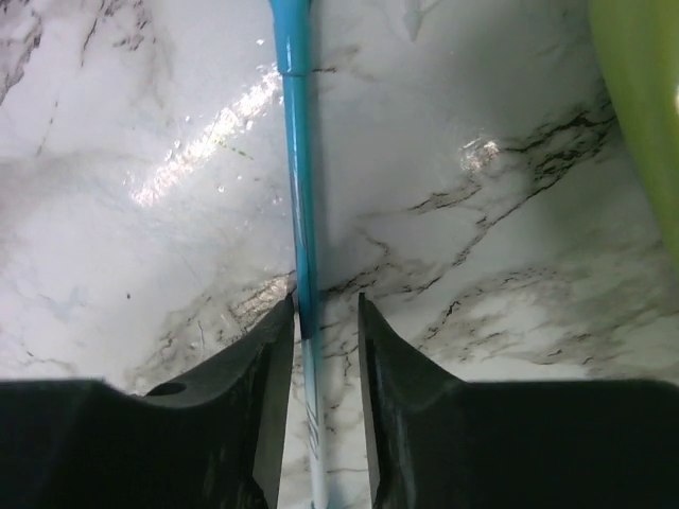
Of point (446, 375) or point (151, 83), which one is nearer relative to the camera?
point (446, 375)

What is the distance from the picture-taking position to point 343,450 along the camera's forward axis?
0.619 ft

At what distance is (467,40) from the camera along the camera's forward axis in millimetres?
108

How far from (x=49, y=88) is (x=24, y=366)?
12.8 cm

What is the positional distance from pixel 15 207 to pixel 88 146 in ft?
0.135

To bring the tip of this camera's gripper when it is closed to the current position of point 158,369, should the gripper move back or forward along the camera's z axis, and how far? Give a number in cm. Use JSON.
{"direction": "forward", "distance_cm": 2.8}

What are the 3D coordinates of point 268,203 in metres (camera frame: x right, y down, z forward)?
(-0.024, -0.017, 0.136)

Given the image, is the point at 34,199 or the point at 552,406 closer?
the point at 552,406

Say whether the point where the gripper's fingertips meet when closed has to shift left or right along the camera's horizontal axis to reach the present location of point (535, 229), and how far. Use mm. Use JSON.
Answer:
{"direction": "right", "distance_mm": 67}

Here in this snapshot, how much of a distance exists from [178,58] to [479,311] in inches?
4.92

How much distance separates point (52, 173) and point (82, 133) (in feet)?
0.066

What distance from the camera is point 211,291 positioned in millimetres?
155

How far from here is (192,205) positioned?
0.456 ft

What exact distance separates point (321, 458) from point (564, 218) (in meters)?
0.146

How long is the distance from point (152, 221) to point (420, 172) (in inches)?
3.63

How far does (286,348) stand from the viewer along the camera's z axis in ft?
0.410

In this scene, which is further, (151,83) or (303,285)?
(303,285)

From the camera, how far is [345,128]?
0.401ft

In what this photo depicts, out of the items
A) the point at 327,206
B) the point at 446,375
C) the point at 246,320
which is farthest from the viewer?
the point at 246,320

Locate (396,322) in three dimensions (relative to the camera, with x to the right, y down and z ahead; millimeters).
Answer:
(20, 24, 153)

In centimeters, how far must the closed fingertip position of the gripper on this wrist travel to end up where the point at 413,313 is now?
3.2

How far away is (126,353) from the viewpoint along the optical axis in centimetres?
17.5

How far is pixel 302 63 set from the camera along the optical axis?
0.111m

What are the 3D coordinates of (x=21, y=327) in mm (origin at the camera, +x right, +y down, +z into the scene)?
(-135, 30, 174)

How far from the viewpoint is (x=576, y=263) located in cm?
13.4

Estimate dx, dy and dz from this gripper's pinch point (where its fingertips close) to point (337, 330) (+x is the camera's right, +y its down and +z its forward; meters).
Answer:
(0.004, 0.008, 0.008)

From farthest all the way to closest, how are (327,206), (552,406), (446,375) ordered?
(327,206) > (446,375) > (552,406)
